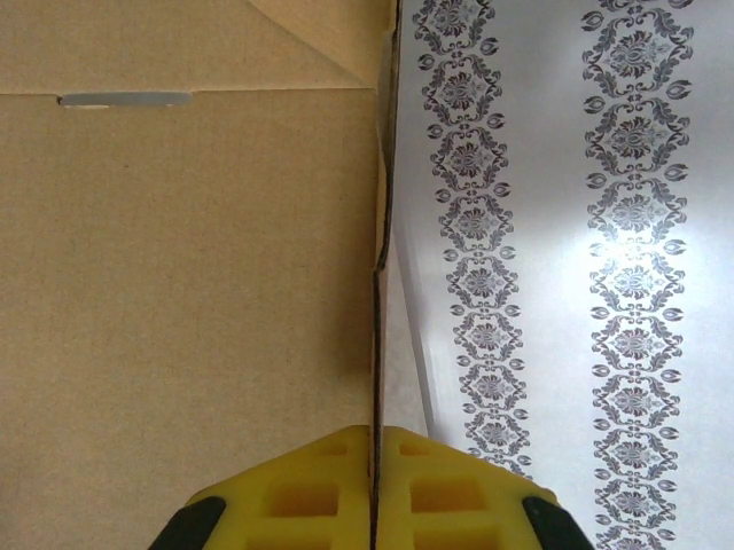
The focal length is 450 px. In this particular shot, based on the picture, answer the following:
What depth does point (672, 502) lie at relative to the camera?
0.432 m

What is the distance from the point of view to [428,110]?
41.0 centimetres

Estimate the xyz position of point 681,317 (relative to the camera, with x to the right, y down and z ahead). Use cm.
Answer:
(26.4, 3.2, 37.5)

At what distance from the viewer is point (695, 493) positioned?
1.375 feet

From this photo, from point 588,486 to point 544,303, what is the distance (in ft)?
0.687

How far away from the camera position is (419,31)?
390 millimetres

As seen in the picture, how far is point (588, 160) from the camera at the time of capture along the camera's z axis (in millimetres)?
367

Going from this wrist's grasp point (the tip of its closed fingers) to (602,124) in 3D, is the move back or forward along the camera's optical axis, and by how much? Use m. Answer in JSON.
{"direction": "forward", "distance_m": 0.260}

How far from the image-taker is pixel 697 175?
33.7cm

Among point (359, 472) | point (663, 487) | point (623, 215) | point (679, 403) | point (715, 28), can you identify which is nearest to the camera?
point (359, 472)

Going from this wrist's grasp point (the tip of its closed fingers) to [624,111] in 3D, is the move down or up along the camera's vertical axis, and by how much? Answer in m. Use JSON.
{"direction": "up", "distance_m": 0.165}

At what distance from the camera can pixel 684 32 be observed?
31.3cm

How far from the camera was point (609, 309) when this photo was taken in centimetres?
39.9

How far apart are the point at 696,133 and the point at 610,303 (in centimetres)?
14.8

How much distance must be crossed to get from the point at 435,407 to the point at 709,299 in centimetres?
28.7

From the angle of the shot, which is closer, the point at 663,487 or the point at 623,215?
the point at 623,215

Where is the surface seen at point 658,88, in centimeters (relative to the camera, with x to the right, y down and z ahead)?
(21.6, -14.1, 33.0)

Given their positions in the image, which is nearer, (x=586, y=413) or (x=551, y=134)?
(x=551, y=134)

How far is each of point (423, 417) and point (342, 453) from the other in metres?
0.440

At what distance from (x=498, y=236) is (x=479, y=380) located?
6.35 inches

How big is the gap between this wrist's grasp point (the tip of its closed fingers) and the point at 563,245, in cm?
35.8

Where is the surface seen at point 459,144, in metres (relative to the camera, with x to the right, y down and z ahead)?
(0.084, -0.123, 0.409)

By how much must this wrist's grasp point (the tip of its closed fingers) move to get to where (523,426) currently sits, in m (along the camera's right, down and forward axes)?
(0.166, 0.122, 0.386)

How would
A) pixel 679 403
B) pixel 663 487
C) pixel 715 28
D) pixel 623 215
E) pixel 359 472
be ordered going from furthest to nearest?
pixel 663 487
pixel 679 403
pixel 623 215
pixel 715 28
pixel 359 472

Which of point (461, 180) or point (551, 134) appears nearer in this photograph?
point (551, 134)

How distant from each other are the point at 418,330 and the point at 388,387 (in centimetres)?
9.0

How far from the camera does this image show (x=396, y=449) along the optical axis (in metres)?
0.079
